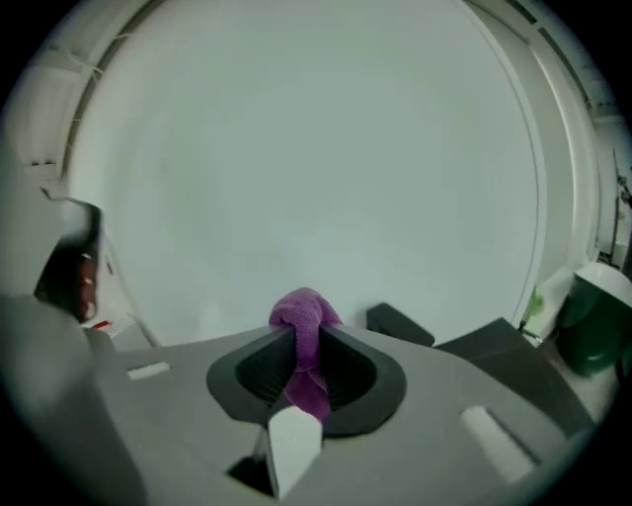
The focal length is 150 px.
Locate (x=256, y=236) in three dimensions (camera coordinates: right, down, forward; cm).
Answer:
(-10.2, -2.3, 24.0)

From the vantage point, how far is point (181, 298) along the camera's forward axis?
0.242m

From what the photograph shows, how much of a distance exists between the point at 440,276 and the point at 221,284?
415 mm

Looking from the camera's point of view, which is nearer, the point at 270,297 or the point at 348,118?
the point at 348,118

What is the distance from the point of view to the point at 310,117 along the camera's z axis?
189 mm

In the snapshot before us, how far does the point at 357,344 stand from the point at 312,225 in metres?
0.187

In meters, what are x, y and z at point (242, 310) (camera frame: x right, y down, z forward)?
(-0.144, 0.116, 0.259)

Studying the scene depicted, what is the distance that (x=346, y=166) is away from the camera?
0.207 metres

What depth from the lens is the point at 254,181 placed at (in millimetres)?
220

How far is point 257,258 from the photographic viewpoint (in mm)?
247

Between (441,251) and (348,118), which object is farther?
(441,251)

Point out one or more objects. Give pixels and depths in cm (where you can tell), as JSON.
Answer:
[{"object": "faucet", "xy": [399, 322]}, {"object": "cloth", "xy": [305, 342], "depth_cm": 9.5}]

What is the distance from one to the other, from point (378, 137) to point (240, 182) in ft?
0.771

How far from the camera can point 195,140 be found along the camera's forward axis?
199 millimetres

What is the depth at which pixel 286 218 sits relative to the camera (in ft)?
0.759

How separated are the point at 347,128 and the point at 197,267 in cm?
35.4

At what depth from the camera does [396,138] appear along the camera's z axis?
0.621 ft
